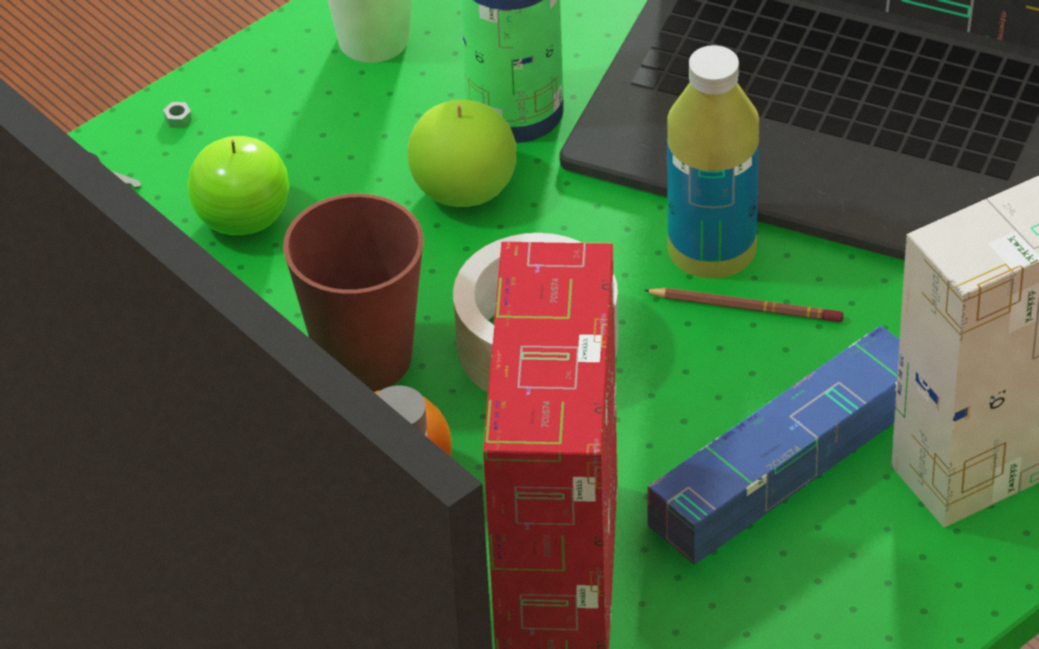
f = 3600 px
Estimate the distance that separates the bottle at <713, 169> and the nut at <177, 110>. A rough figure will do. Approx. 0.4 meters.
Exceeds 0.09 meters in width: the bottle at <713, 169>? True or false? False.
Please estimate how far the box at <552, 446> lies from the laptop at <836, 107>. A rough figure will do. Approx. 0.5 meters.
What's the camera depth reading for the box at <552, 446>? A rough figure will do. Approx. 1.9 meters.
